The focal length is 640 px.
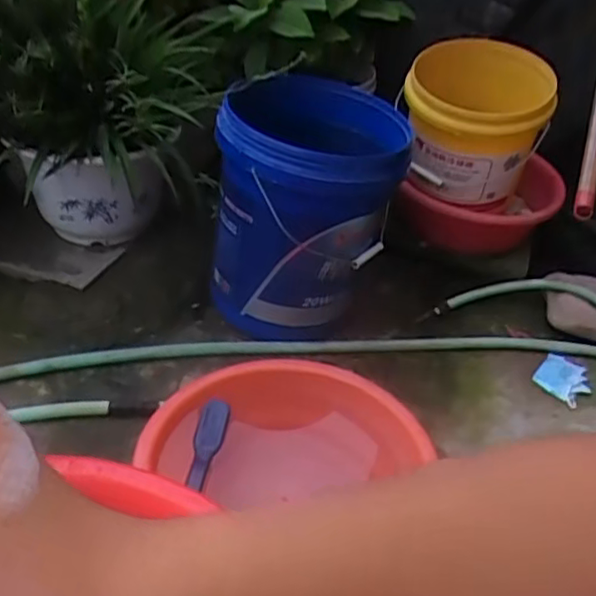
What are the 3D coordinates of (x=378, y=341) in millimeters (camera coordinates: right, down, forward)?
(143, 78, 1136)

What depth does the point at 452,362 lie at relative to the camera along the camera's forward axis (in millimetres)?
1107

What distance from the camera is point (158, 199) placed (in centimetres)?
112.2

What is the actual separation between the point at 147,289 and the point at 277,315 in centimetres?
23.9

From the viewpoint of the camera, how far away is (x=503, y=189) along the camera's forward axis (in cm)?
118.5

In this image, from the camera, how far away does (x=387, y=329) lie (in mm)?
1162

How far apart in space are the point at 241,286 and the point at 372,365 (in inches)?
10.17

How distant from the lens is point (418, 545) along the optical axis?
225mm

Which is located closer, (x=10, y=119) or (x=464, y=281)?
(x=10, y=119)

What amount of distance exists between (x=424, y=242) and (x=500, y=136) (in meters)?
0.281

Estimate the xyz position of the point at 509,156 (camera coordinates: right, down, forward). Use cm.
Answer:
(37.2, -24.9, 111.6)

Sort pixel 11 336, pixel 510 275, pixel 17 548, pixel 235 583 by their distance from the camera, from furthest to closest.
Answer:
1. pixel 510 275
2. pixel 11 336
3. pixel 235 583
4. pixel 17 548

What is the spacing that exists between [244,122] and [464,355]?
549 millimetres

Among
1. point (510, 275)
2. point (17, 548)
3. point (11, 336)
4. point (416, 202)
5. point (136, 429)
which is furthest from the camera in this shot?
point (510, 275)

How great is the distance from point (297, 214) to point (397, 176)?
182 mm

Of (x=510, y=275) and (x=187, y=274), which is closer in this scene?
(x=187, y=274)

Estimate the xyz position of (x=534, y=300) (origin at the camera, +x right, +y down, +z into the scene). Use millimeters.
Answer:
(448, 6, 1204)

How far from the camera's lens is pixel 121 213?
1163mm

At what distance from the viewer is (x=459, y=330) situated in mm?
1163

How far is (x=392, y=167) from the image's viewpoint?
97.1 centimetres

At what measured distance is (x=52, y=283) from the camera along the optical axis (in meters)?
1.129

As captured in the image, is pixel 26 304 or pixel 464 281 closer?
pixel 26 304

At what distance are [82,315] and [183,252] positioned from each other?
20.1 centimetres
